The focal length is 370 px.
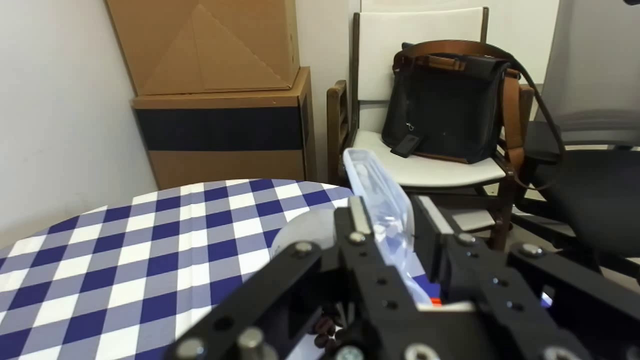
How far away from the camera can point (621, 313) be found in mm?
94

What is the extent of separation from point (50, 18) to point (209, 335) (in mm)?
1032

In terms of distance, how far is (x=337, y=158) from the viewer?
1173 mm

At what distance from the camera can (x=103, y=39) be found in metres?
1.02

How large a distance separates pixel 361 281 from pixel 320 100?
1.32 m

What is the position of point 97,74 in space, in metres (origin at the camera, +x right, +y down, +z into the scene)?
(-0.599, -0.287, 0.994)

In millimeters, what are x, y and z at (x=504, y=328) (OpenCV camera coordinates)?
(41, 33, 81)

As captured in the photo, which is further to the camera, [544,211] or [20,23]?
[544,211]

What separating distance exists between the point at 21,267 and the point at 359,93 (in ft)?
3.65

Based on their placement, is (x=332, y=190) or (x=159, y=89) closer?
(x=332, y=190)

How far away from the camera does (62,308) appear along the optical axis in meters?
0.50

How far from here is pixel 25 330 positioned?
475 millimetres

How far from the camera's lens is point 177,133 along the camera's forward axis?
3.994ft

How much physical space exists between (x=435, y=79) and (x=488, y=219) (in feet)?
1.55

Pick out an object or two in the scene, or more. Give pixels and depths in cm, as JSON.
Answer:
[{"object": "handle", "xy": [382, 214], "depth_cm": 17.2}]

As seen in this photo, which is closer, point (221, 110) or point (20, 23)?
point (20, 23)

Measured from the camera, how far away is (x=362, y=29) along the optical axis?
1271 mm

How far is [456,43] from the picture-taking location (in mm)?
1088
